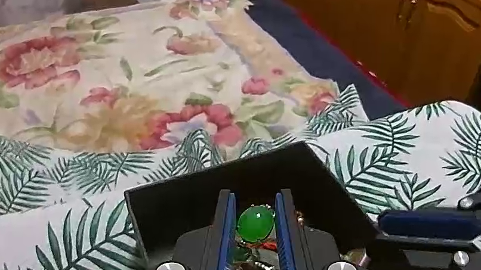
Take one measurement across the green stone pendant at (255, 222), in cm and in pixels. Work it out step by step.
Physical span ≈ 1.4 cm
Opposite edges: (255, 205), (255, 243)
Apparent span = 243 − 205 = 38 px
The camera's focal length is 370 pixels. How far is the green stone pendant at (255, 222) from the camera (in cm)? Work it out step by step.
Distance = focal length × physical span / apparent span = 370 × 1.4 / 38 = 13.6 cm
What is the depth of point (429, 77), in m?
1.36
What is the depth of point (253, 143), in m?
0.72
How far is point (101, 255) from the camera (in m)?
0.22
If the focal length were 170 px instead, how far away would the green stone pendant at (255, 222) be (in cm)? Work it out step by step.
Distance = focal length × physical span / apparent span = 170 × 1.4 / 38 = 6.3 cm
